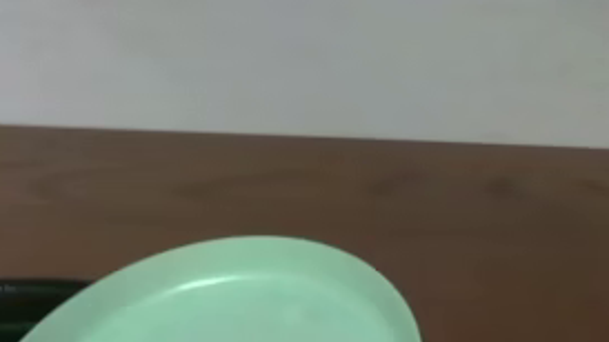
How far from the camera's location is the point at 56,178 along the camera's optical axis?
558 mm

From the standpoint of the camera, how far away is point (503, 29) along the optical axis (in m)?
0.56

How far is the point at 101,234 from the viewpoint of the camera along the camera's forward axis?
0.49 m

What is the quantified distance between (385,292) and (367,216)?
0.590 feet

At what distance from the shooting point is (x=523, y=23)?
0.56 meters

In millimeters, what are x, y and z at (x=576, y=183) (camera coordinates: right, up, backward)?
(208, -8, -529)

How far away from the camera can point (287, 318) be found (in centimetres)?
34.4

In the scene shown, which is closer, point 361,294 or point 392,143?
point 361,294

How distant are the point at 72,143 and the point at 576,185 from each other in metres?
0.40

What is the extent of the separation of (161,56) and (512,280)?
340 mm

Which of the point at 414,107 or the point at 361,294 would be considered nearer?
the point at 361,294

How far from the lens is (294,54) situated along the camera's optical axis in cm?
59.5

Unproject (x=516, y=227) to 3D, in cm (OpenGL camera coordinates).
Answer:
(14.4, -3.8, -47.2)

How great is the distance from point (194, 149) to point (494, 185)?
23.8cm

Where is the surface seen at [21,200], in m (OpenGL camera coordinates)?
(-0.186, -0.022, -0.528)

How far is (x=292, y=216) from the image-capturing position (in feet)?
1.64

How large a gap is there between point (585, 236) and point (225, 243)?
241 mm

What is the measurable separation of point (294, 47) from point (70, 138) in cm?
19.2

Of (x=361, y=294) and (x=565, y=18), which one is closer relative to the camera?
(x=361, y=294)

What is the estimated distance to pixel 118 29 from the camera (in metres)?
0.60

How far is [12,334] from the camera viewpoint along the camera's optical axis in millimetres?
381
